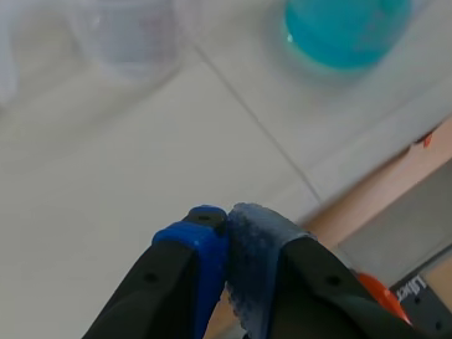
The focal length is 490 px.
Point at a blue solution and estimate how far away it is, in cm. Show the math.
Position in the image: (348, 18)
Endpoints: (287, 5), (400, 34)
Size in pixels = √((400 − 287)² + (34 − 5)²) = 117 px
True size ≈ 6.9 cm
Depth = focal length × true size ÷ size in pixels = 490 × 6.9 ÷ 117 = 28.9 cm
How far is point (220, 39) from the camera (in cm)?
32.2
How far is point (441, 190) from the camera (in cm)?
136.3
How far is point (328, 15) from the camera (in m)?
0.276
